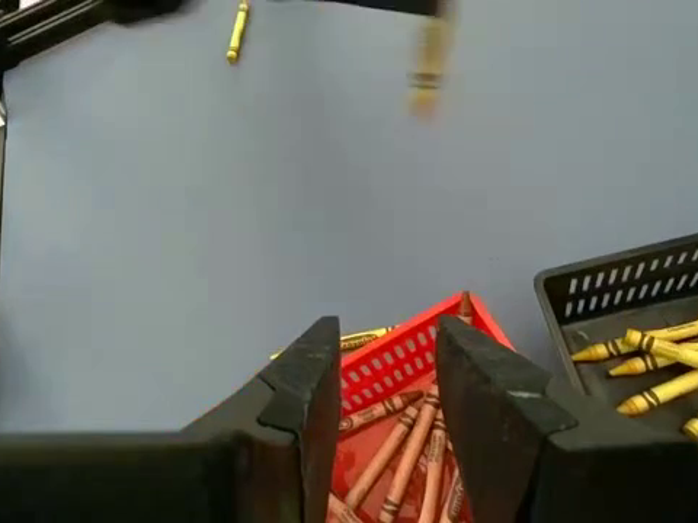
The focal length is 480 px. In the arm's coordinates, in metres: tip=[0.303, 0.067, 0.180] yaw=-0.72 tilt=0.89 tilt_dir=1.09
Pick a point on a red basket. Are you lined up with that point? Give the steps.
Red basket: pixel (387, 369)
Spot straight below the gripper: (458, 447)
Offset right in the picture: about -0.032 m
Offset up in the picture: about 0.038 m
Picture right, in the arm's axes = (cos(yaw), sin(yaw)) = (cos(-0.72), sin(-0.72)) = (0.752, -0.659)
Picture up, in the arm's axes = (-sin(yaw), cos(yaw)) = (0.659, 0.752)
Move = offset right * picture right + offset up * picture up = -0.032 * (0.752, -0.659) + 0.038 * (0.659, 0.752) = (0.001, 0.050) m
Target = tip + move = (0.303, 0.067) + (0.001, 0.050) = (0.304, 0.117) m
Distance to move = sqrt(0.001^2 + 0.050^2) = 0.050 m
Lined up (within 0.02 m)? 0.050 >= 0.02, so no
